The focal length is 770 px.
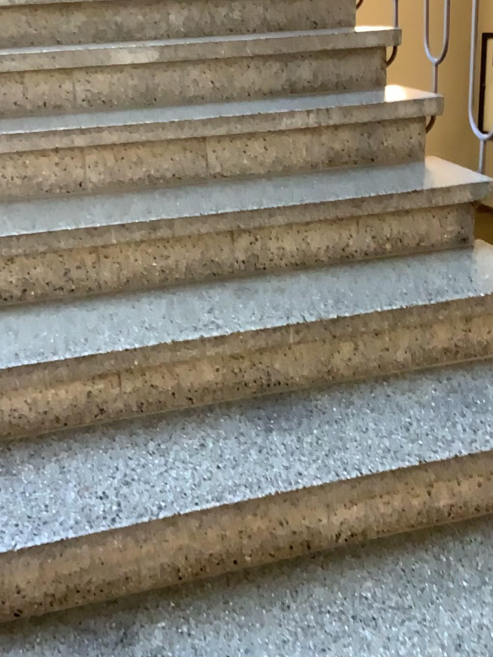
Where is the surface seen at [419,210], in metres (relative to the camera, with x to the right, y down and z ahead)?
(0.41, -0.28, 1.82)

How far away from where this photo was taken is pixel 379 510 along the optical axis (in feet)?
4.53

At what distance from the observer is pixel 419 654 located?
116 cm

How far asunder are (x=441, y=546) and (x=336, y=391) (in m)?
0.37

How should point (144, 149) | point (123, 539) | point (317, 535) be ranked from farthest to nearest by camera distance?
point (144, 149) > point (317, 535) > point (123, 539)

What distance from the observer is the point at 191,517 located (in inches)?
50.7

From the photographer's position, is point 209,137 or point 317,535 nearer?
point 317,535

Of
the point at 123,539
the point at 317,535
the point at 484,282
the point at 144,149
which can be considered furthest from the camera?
the point at 144,149

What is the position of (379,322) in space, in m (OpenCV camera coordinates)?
(0.27, -0.01, 1.59)

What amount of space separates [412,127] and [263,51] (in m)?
0.50

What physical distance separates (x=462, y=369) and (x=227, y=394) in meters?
0.50

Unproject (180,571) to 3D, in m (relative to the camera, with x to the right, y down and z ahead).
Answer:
(-0.11, 0.41, 1.34)

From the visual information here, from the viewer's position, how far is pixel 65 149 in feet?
6.23

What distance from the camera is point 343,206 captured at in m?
1.77

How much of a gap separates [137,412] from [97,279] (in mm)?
352

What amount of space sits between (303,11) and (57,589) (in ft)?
6.20

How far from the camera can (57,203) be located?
6.18 feet

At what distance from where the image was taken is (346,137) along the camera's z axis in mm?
2020

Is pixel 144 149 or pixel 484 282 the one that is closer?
pixel 484 282

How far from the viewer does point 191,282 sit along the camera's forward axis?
1.77 m

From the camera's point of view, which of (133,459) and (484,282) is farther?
(484,282)

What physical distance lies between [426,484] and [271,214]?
71 cm

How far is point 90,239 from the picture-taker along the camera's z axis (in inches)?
67.0
